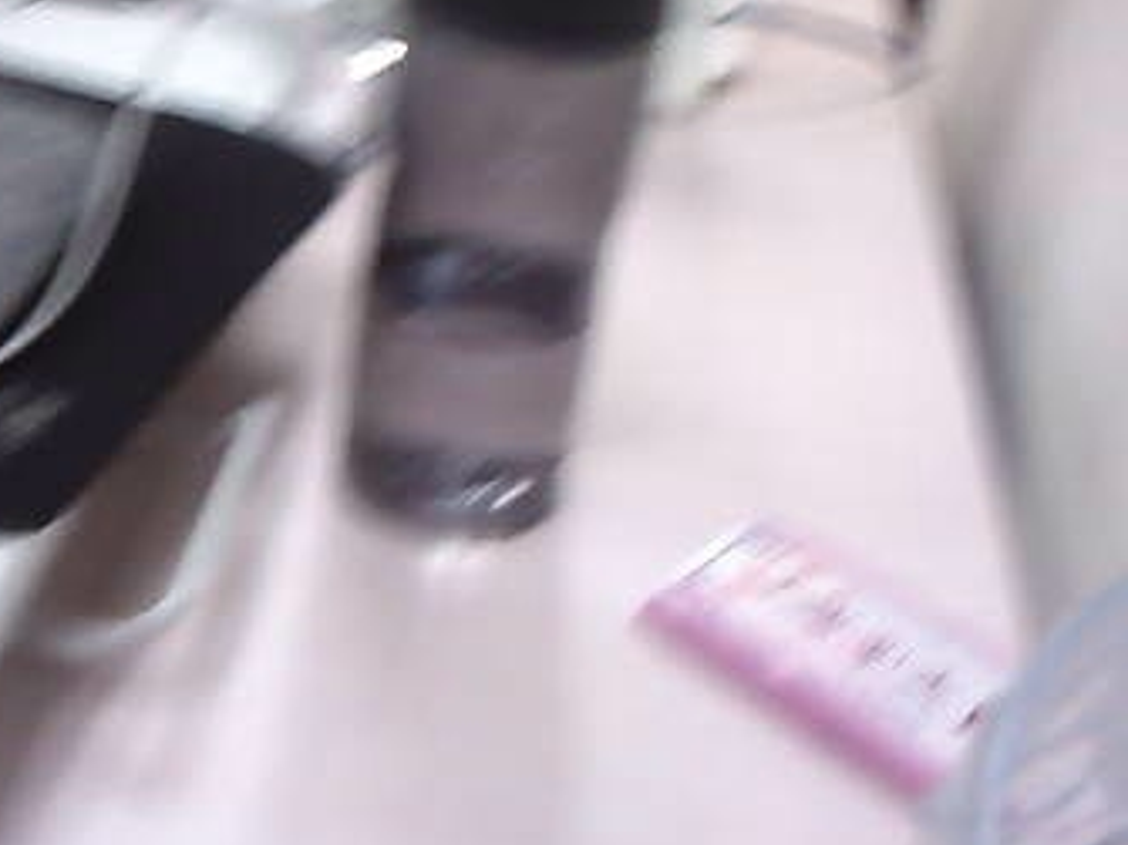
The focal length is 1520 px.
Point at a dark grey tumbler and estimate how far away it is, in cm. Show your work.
Pixel: (520, 183)
Opposite edges: (391, 106), (627, 174)
Size in pixels = √((627 − 391)² + (174 − 106)²) = 246 px
Actual size ≈ 6.4 cm
Distance = focal length × actual size ÷ size in pixels = 1520 × 6.4 ÷ 246 = 39.5 cm
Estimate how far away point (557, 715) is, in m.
0.394
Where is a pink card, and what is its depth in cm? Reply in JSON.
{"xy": [840, 654], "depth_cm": 41.4}
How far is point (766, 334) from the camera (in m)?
0.565
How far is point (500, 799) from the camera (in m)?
0.367
